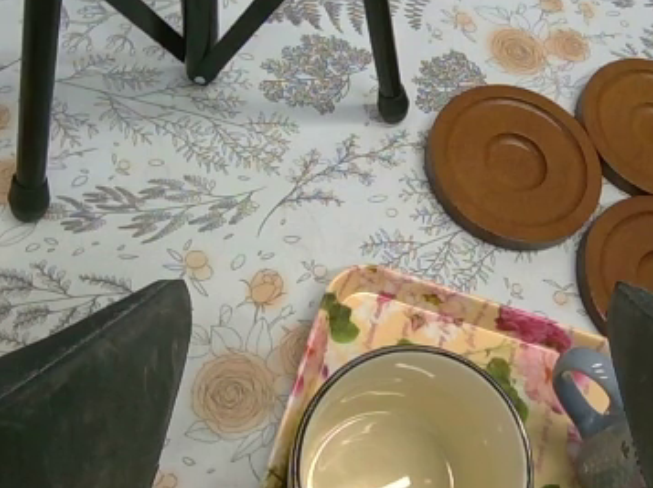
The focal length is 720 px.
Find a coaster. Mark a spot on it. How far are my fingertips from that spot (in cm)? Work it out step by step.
Where the fingertips would meet: at (399, 299), depth ≈ 14.9 cm
Coaster: at (513, 165), depth ≈ 43.4 cm
Forward = object depth - fingertip depth = 43.4 - 14.9 = 28.5 cm
Right of the fingertips ≈ 6.6 cm
Down from the fingertips ≈ -4.7 cm
Straight-line distance = sqrt(forward^2 + right^2 + down^2) = sqrt(28.5^2 + 6.6^2 + (-4.7)^2) = 29.6 cm
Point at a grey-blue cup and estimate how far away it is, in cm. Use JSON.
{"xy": [610, 476], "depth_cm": 31.7}
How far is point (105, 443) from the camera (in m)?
0.108
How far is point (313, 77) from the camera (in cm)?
43.8
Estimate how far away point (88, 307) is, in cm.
34.7
